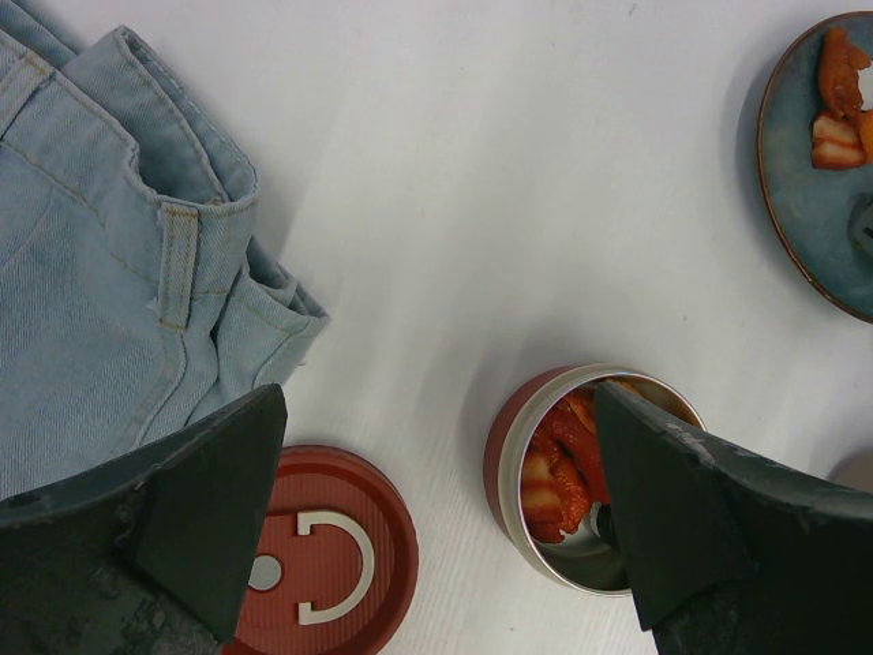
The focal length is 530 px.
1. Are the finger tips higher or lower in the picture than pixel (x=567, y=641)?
higher
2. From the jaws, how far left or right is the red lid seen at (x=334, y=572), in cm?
5.2 left
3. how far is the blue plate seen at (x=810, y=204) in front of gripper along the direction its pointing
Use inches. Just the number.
8.1
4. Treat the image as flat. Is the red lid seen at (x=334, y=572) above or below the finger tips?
below
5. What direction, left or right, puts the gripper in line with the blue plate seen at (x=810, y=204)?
right
